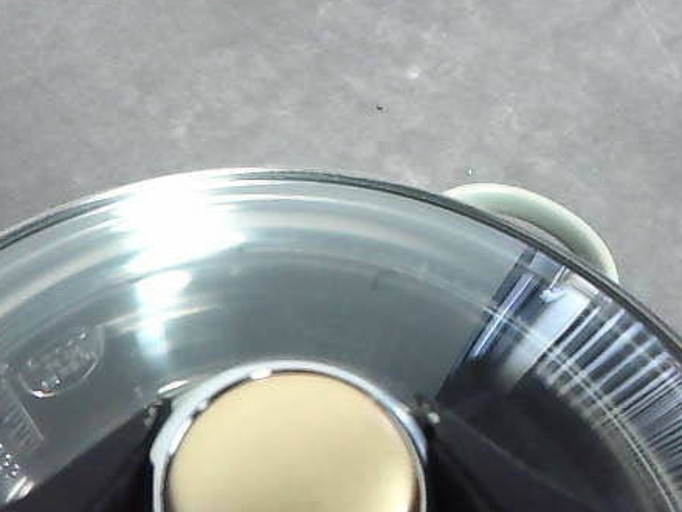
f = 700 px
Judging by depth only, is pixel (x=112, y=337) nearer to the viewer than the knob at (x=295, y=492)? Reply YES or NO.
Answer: NO
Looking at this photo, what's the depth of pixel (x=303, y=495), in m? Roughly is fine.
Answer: around 0.09 meters
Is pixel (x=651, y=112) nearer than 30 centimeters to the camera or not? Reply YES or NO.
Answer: NO
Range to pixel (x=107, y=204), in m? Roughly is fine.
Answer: around 0.18 meters
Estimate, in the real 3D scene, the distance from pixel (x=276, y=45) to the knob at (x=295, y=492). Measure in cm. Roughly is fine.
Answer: around 41 centimeters
